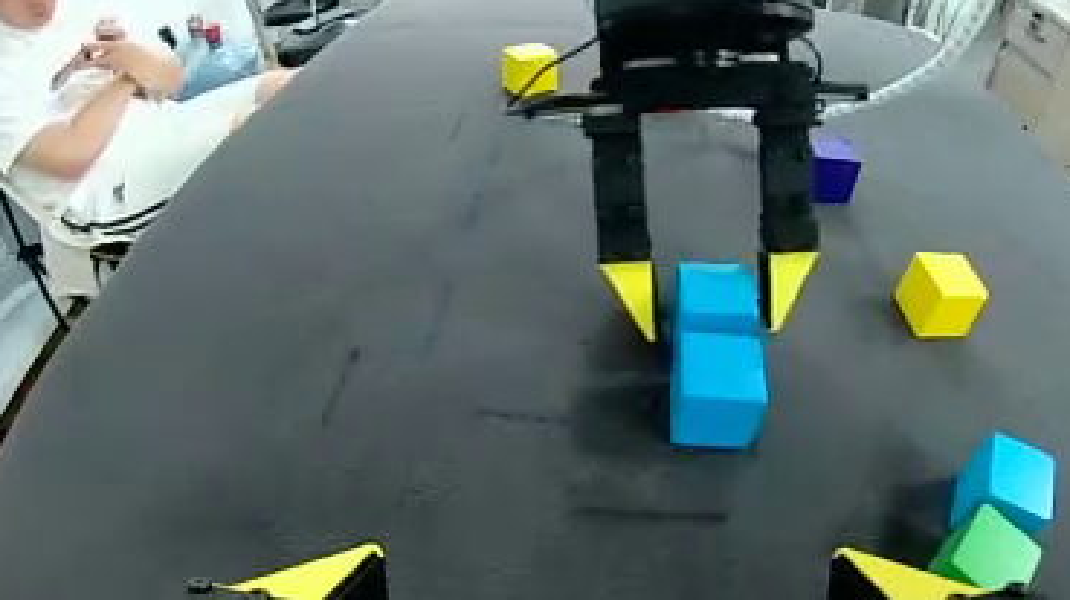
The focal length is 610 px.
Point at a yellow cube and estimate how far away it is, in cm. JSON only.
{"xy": [940, 294], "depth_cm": 24.7}
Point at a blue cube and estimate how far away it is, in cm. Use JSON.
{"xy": [714, 395], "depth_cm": 20.3}
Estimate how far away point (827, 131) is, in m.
0.408
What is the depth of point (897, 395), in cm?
24.3
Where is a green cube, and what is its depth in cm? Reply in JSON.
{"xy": [987, 552], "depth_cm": 16.1}
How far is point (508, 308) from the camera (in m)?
0.267
